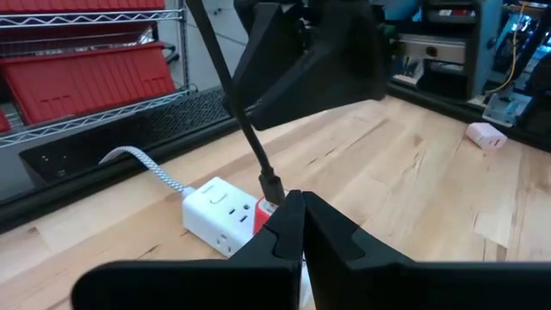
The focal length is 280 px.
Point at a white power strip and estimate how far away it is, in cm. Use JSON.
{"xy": [219, 207], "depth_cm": 24.5}
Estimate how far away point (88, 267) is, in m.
0.227
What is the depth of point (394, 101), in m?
0.599
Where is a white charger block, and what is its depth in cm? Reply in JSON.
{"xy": [491, 140], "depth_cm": 46.0}
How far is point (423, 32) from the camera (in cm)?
13.9
